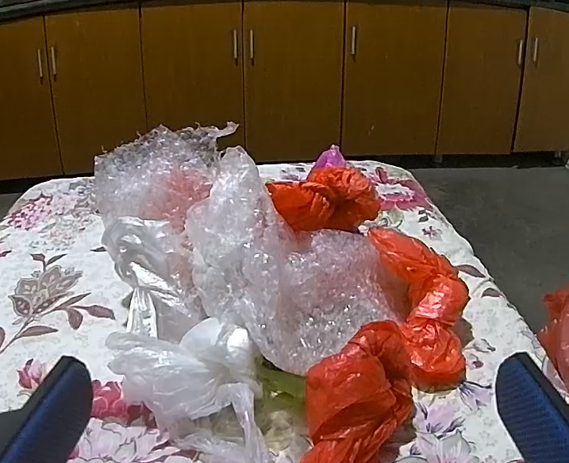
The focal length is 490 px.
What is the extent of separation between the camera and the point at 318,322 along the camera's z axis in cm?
33.8

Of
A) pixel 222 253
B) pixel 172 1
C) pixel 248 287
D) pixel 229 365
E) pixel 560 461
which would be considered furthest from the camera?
pixel 172 1

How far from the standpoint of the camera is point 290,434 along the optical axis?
29.6 cm

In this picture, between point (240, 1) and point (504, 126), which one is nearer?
point (240, 1)

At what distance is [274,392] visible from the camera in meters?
0.32

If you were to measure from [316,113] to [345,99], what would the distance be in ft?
0.42

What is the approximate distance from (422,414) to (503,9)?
1913 millimetres

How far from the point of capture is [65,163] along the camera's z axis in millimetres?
1830

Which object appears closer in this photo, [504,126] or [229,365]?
[229,365]

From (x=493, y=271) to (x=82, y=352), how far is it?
4.171 feet

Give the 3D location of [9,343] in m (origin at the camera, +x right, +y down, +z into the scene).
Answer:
(-0.238, 0.097, 0.365)

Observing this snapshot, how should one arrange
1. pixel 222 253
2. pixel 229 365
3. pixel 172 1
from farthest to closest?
pixel 172 1, pixel 222 253, pixel 229 365

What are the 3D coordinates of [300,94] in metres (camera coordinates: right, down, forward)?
(0.059, -0.524, 1.813)

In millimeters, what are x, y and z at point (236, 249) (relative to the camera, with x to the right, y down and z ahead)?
(-36, 13, 361)

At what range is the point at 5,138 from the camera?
68.39 inches

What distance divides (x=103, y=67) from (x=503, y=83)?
162.4 centimetres

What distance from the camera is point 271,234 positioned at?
1.118ft

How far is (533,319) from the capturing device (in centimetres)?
115.3

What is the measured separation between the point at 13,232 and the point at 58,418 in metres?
0.53

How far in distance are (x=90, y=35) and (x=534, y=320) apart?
174.7cm

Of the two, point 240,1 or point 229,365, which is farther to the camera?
point 240,1

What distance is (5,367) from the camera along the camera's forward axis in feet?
1.11

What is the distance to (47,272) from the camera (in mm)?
462
